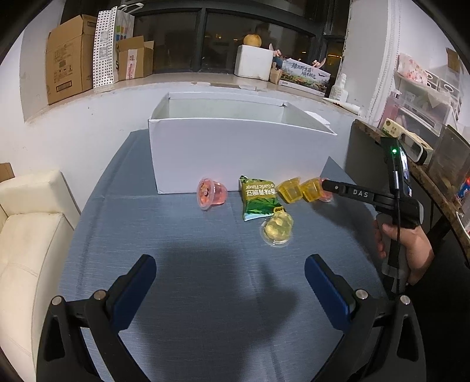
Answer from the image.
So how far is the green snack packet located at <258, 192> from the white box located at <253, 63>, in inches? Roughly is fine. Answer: ~31 in
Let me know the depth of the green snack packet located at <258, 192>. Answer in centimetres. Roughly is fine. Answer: ~26 cm
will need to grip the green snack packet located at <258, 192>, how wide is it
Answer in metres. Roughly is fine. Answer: ~0.05 m
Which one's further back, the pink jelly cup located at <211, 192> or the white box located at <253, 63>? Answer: the white box
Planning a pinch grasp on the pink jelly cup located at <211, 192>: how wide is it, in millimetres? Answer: ~44 mm
